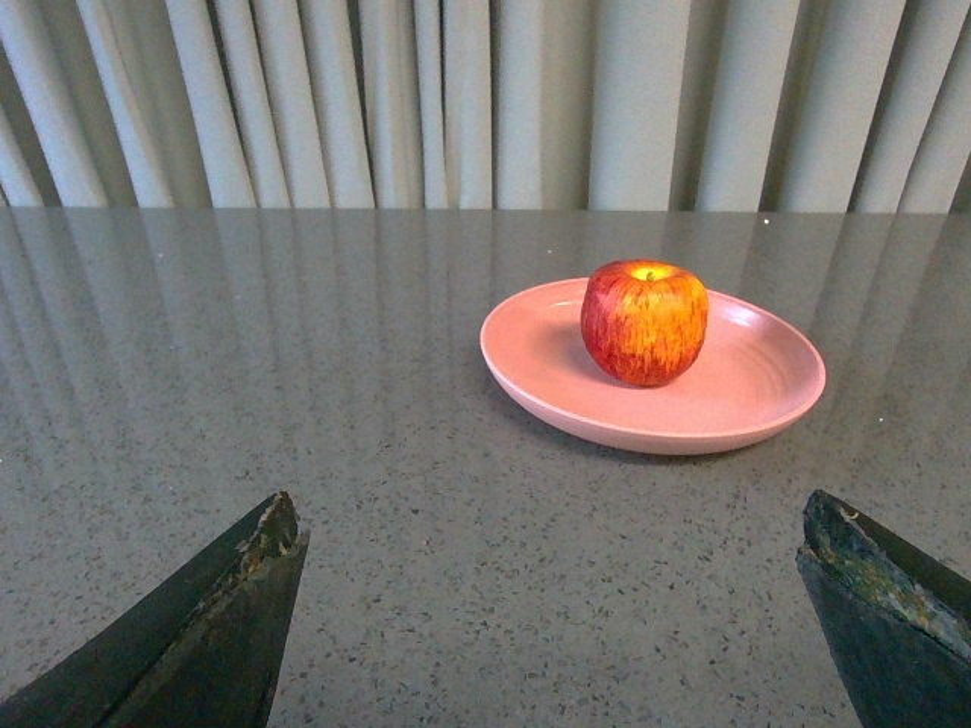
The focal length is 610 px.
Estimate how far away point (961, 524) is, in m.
0.263
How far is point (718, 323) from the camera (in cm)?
40.5
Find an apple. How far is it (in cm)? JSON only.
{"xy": [645, 319], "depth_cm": 31.9}
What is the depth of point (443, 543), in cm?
25.1
